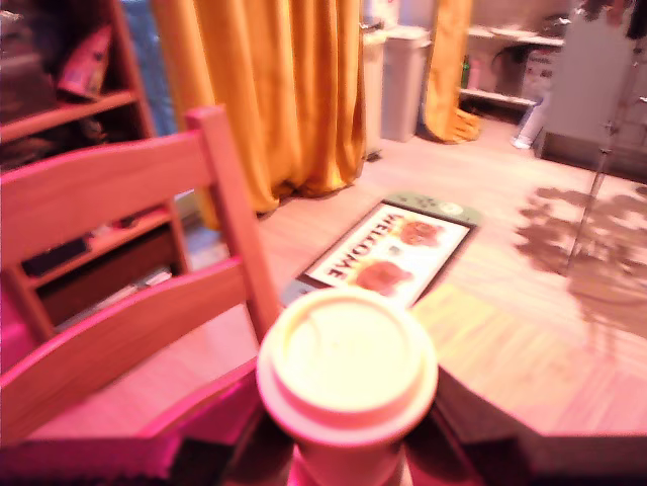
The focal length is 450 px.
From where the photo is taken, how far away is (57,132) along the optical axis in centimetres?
104.9

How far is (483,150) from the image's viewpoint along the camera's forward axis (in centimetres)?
244.8

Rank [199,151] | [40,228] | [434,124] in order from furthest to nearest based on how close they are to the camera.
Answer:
1. [434,124]
2. [199,151]
3. [40,228]

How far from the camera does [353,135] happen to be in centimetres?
202.3

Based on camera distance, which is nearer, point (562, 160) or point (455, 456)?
point (455, 456)

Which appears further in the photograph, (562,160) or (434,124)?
(434,124)

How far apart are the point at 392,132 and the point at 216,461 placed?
258.8cm

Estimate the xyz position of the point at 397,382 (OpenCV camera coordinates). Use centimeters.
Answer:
(1.3, 2.5, 8.6)

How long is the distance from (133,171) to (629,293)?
1585mm

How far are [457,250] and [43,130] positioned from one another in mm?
1348

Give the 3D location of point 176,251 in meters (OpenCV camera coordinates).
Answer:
(-0.425, 0.012, 1.293)

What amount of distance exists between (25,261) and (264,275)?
30.28 inches

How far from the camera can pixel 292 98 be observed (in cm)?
165.5

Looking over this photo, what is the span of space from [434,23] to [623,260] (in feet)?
4.659

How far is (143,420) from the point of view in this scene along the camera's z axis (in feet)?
3.897

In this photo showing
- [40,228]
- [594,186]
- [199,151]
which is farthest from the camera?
[594,186]

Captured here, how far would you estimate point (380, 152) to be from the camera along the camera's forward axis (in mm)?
2494

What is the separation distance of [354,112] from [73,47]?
1.199 metres

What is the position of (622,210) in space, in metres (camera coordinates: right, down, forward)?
(1.207, -0.152, 1.873)

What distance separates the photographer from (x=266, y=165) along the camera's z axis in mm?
1807

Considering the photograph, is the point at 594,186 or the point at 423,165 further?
the point at 423,165

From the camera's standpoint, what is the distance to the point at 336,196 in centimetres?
211.4

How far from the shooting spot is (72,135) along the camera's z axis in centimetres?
108.0
